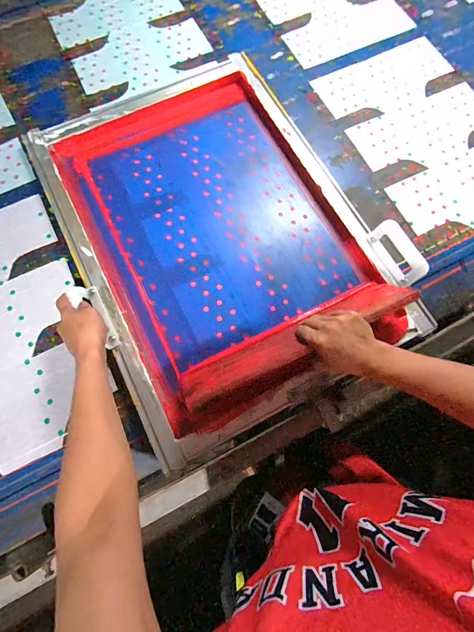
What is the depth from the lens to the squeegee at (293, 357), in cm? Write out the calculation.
Edge pixels: (183, 401), (414, 290)
Actual size across the line of sight ≈ 43.2 cm
Apparent size = √((414 − 183)² + (401 − 290)²) = 256 px
Focal length ≈ 320 px
Distance from the camera = focal length × actual size ÷ apparent size = 320 × 43.2 ÷ 256 = 54.0 cm
